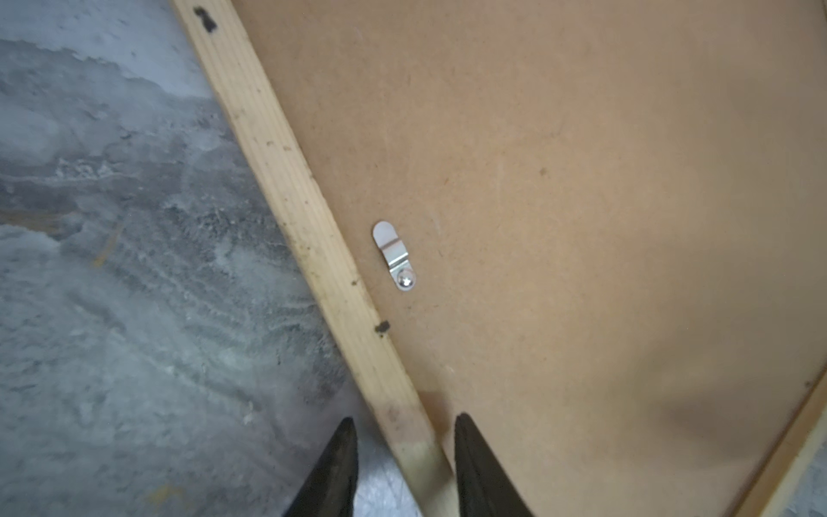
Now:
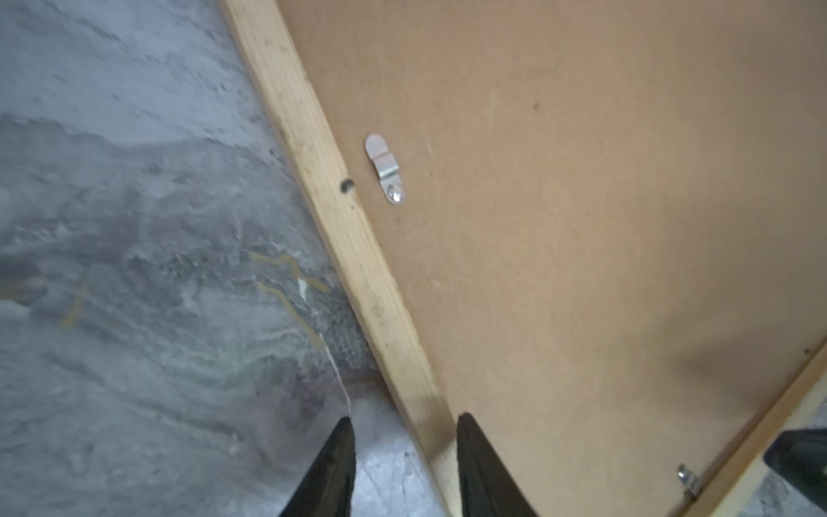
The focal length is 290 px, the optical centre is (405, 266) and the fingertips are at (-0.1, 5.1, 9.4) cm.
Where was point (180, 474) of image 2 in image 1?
[191, 438]
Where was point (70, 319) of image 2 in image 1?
[101, 260]
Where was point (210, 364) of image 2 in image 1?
[235, 326]
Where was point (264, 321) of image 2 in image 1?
[293, 289]
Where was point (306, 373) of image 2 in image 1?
[330, 348]
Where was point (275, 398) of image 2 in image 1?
[295, 370]
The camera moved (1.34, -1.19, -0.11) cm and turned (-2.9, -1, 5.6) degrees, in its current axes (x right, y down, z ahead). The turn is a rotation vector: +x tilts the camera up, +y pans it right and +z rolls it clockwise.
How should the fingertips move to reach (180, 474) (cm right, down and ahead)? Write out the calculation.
Same point in image 1: (191, 438)
Lens distortion: small
Without the rotation = (191, 438) rotated by (2.9, 1, -5.6) degrees = (221, 436)
Shift in x = 221 - 180 = 41 px
Pixels from centre = 221 - 405 = -184 px
Depth = (focal length × move right - pixels from centre × move ahead) / shift = (290 × 1.34 - (-184) × (-0.11)) / 41 = (388.6 - 20.24) / 41 = 368.36 / 41 = 9.0 cm
Right of the camera ≈ -7.0 cm
Down from the camera ≈ 6.0 cm
Offset = (right, down, depth) - fingertips = (-7.0, 6.0, 9.0) - (-0.1, 5.1, 9.4) = (-6.9, 0.9, -0.4) cm
Between the fingers? no
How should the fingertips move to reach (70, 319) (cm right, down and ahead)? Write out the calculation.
Same point in image 1: (101, 260)
Lens distortion: small, but non-square pixels can throw off triangulation
Depth by eye ≈ 8.5 cm
Right of the camera ≈ -9.9 cm
Down from the camera ≈ 1.4 cm
Offset = (right, down, depth) - fingertips = (-9.9, 1.4, 8.5) - (-0.1, 5.1, 9.4) = (-9.8, -3.7, -0.9) cm
Between the fingers? no
